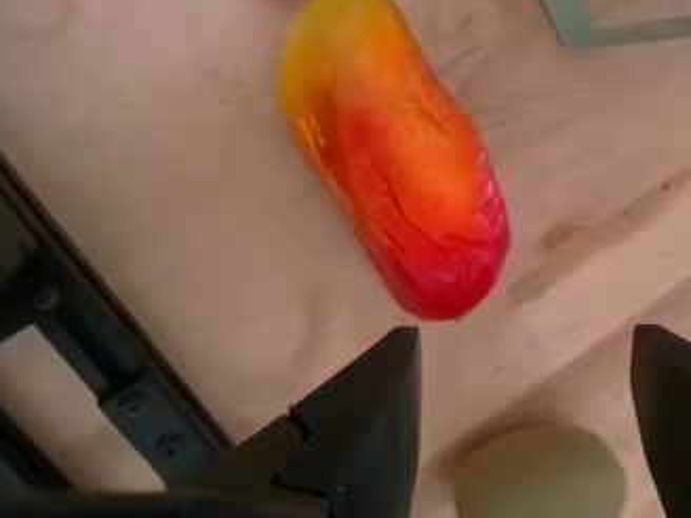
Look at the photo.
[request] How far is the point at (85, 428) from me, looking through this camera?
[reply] 265 millimetres.
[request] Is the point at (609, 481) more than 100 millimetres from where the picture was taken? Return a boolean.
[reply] True
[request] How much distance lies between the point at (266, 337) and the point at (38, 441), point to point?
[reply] 84 millimetres.
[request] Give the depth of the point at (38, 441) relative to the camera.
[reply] 261 millimetres.
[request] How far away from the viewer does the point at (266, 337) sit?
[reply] 276 millimetres.
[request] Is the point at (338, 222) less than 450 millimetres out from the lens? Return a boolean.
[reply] True
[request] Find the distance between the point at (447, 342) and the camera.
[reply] 288 millimetres.
